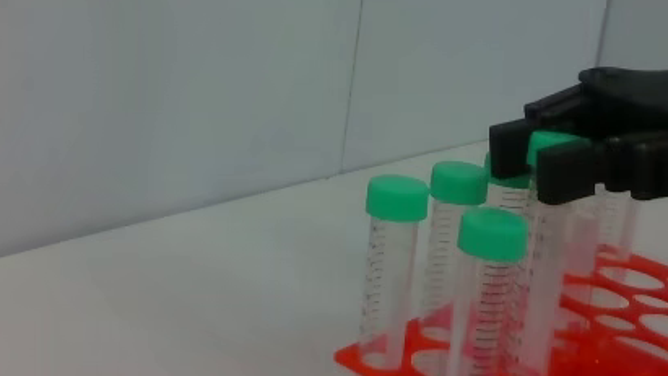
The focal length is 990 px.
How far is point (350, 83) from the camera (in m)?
0.715
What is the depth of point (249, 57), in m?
0.634
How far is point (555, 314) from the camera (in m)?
0.354
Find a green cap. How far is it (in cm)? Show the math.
Position in the image: (397, 199)
Edge pixels: (366, 198), (428, 198)
Size in the image = 428 - 366 = 62 px
True size ≈ 2.1 cm
Distance from the camera = focal length * true size / size in the image = 990 * 2.1 / 62 = 33.5 cm
